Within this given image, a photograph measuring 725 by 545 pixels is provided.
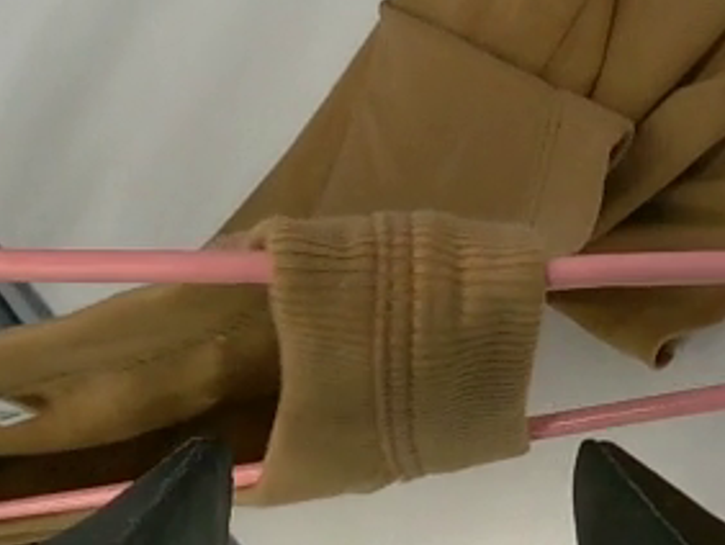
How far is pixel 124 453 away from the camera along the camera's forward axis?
23.5 centimetres

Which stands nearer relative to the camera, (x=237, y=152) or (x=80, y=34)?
(x=237, y=152)

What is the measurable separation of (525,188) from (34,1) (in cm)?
39.2

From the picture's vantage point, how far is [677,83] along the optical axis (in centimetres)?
33.2

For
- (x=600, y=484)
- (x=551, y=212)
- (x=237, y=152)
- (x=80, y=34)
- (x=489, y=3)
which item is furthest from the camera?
(x=80, y=34)

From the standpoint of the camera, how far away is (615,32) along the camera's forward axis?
0.335 metres

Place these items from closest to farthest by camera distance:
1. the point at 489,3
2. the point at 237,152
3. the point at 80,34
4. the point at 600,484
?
the point at 600,484 → the point at 489,3 → the point at 237,152 → the point at 80,34

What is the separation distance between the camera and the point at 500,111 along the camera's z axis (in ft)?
1.112

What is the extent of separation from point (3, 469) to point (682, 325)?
0.199 meters

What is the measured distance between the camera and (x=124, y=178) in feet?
1.683

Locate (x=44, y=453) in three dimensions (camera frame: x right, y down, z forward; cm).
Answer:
(-7.5, 4.3, 23.9)

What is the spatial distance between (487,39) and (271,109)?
137 mm

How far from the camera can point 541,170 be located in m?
0.325

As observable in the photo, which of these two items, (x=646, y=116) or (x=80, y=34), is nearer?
(x=646, y=116)

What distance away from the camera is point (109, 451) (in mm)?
235

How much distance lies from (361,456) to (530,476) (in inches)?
7.05

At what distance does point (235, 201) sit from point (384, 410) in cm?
30.6

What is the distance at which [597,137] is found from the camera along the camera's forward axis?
316 millimetres

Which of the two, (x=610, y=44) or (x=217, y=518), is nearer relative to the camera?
(x=217, y=518)

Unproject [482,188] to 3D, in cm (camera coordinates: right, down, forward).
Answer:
(4.0, -2.8, 33.8)

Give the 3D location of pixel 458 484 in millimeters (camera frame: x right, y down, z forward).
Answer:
(34, 76, 354)

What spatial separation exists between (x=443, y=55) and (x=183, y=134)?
0.179m

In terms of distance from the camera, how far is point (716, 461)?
0.300m
